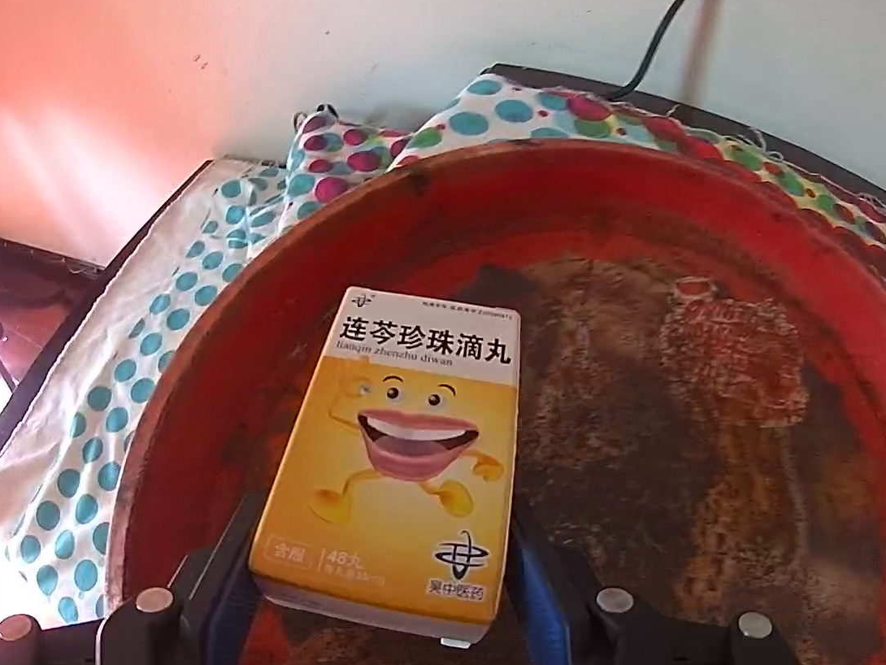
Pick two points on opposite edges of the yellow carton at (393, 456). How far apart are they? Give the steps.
True span: about 5.1 cm
Edges: (291, 434), (512, 483)
Span in the image = sqrt((512 - 291)^2 + (483 - 434)^2) = 226 px
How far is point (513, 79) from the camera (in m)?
0.319
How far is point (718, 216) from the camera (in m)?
0.192
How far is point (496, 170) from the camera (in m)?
0.202
